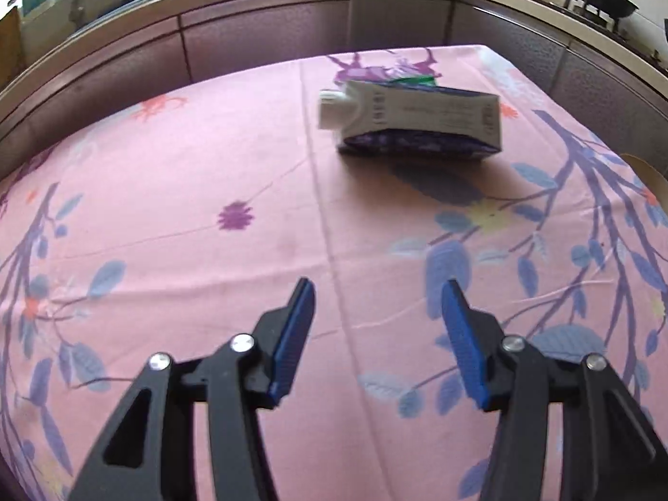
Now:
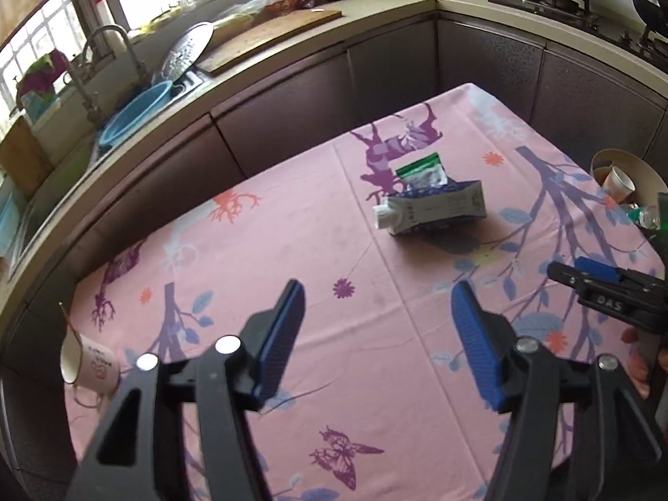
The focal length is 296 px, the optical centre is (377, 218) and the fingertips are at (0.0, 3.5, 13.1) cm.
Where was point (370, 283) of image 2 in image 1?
[281, 216]
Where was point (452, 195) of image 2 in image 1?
[452, 100]
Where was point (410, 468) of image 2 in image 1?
out of view
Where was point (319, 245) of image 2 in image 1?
[229, 153]
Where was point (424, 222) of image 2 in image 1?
[397, 127]
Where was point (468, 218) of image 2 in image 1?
[471, 145]
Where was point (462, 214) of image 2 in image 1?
[464, 133]
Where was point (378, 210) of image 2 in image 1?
[323, 94]
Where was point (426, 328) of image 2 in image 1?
[364, 318]
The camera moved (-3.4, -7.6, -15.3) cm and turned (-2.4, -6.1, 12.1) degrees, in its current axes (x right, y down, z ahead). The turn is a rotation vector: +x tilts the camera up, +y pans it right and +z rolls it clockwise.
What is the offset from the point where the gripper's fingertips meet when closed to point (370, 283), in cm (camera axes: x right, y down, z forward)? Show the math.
Same point in image 1: (281, 216)
Lens distortion: small
Without the rotation = (281, 216) rotated by (2.4, 6.1, -12.1) degrees = (315, 220)
Shift in y = 220 - 283 = -63 px
Pixels from centre = 220 - 218 = 2 px
Depth = (focal length * move down - pixels from centre * move ahead) / shift = (296 * (-7.6) - 2 * (-15.3)) / (-63) = (-2249.6 - (-30.6)) / (-63) = -2219 / (-63) = 35.2 cm
Right of the camera: about -0.9 cm
Down from the camera: about 7.9 cm
From the fingertips = (right, down, depth) - fingertips = (-0.9, 7.9, 35.2) - (0.0, 3.5, 13.1) = (-0.9, 4.4, 22.1) cm
Between the fingers? no
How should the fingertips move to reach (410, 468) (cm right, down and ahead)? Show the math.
Same point in image 1: out of view, so can't triangulate
Estimated depth: about 21.9 cm
Right of the camera: about 3.4 cm
Down from the camera: about 25.4 cm
From the fingertips = (right, down, depth) - fingertips = (3.4, 25.4, 21.9) - (0.0, 3.5, 13.1) = (3.4, 21.9, 8.8) cm
Between the fingers? no
